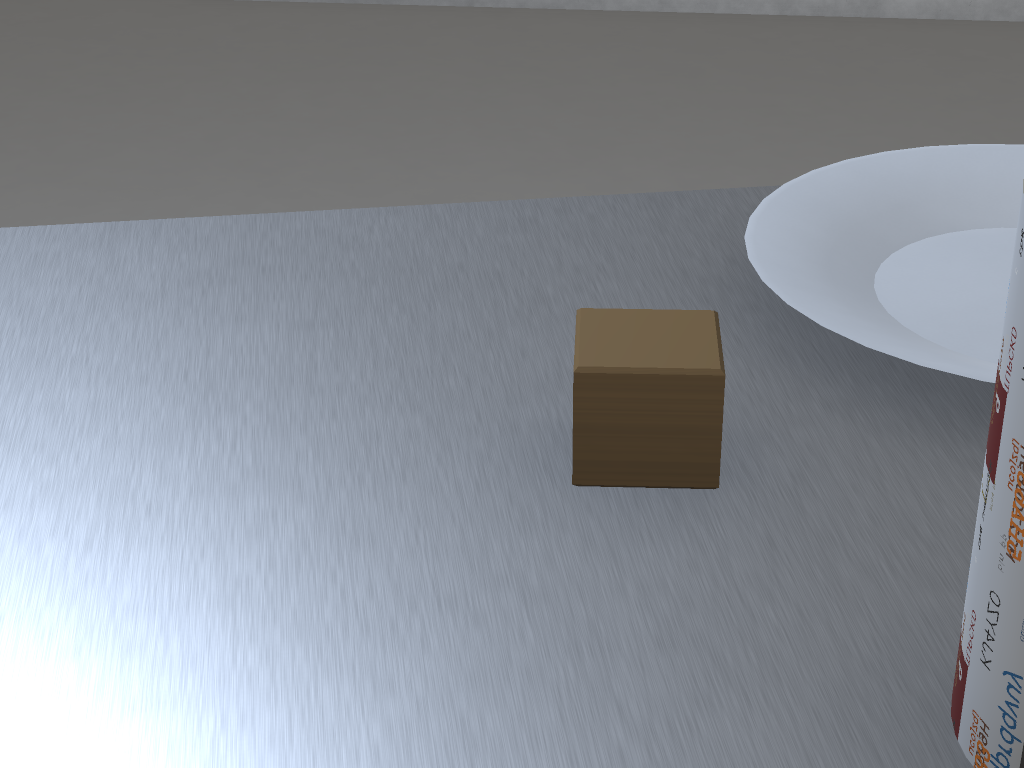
### Depth-wise, the surface at x=901, y=185 or the block seen at x=647, y=398: which comes first?
block seen at x=647, y=398

### what depth is the surface at x=146, y=18 at
Measure in feet. Just the number.
12.7

### Answer this for the image: the surface at x=598, y=370 closer to the camera than the surface at x=774, y=28?
yep

### From the camera, how far is the surface at x=851, y=144? Measure in feet. Just the number.
10.2

### Kindly provide the distance between the surface at x=975, y=762 and the surface at x=146, y=18. Measure in feet. Just the number.
12.3

### Please report the distance between the lens and the surface at x=975, y=762. Measure in feet. Just the number.
1.1

### Say how far the block seen at x=647, y=398 is from the surface at x=774, y=28. Measure in feet. Just the number.
11.3

